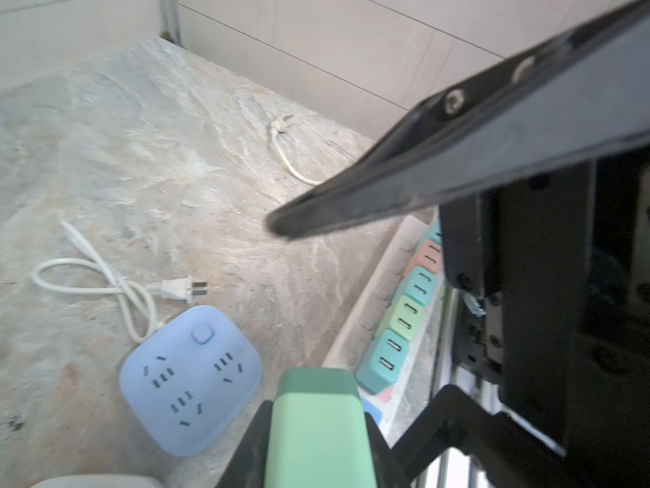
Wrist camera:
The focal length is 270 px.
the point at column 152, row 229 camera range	32.7 centimeters
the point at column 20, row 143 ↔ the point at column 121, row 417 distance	38.2 centimeters
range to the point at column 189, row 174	39.3 centimeters
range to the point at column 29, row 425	19.7 centimeters
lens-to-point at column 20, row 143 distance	35.0 centimeters
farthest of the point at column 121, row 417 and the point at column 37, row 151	the point at column 37, row 151
